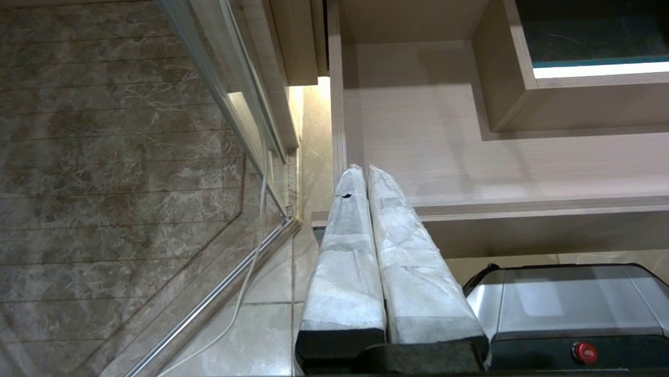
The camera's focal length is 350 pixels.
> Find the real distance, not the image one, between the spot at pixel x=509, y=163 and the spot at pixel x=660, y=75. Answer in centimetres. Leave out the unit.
21.2
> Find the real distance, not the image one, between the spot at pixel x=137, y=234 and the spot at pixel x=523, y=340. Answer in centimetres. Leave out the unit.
76.2
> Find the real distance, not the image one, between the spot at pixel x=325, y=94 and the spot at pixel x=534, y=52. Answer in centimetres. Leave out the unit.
48.0
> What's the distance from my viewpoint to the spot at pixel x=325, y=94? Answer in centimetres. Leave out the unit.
92.0
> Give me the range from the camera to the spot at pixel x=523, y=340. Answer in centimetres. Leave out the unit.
47.7
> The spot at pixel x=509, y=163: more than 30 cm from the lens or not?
Yes.
